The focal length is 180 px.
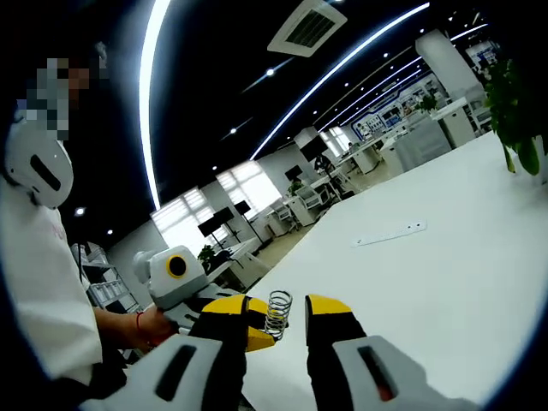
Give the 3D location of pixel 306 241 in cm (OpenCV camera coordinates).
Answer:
(16.4, 16.4, 100.9)

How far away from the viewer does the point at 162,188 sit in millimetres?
3782

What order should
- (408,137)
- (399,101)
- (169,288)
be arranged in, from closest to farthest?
(169,288) → (408,137) → (399,101)

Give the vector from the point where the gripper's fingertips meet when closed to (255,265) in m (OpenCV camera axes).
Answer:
(-0.380, 0.872, 2.912)

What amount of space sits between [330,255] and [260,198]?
4992 mm

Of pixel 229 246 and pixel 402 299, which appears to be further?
pixel 229 246

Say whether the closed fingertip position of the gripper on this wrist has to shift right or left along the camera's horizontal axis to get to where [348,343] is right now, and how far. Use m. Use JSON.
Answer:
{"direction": "right", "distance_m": 0.023}

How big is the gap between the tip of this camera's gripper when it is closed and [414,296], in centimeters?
30.9

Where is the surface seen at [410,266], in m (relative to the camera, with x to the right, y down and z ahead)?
(0.312, 0.127, 0.324)

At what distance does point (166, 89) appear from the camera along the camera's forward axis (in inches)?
65.33

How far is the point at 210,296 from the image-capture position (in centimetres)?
19.1

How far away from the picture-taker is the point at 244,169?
18.428 feet

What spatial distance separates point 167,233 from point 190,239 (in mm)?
648

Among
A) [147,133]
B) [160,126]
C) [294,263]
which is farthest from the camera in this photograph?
[160,126]

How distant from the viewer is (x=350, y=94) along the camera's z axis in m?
4.945

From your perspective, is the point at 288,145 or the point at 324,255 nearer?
the point at 324,255

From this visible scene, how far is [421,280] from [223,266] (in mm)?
2151

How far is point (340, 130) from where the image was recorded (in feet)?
18.694

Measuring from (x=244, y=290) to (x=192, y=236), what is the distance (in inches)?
88.43

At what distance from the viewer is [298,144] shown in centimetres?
565.6

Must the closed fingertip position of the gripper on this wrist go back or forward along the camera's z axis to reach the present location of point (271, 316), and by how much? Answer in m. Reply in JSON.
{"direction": "back", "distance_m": 0.018}

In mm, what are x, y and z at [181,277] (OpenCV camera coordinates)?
(-114, 78, 183)

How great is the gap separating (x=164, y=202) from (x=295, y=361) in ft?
16.571

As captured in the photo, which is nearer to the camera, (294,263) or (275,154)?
(294,263)

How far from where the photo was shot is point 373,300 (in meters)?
0.326

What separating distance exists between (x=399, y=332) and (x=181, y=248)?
0.367m

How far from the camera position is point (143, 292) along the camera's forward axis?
3.190 m
